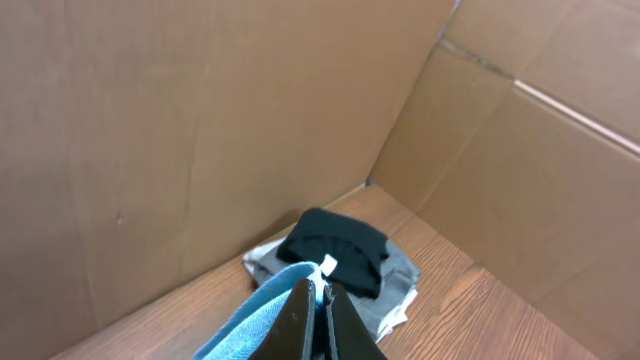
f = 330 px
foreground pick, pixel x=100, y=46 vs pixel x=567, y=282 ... pixel x=100, y=46
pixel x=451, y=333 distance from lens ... 72.3 centimeters
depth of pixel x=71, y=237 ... 36.3 centimeters
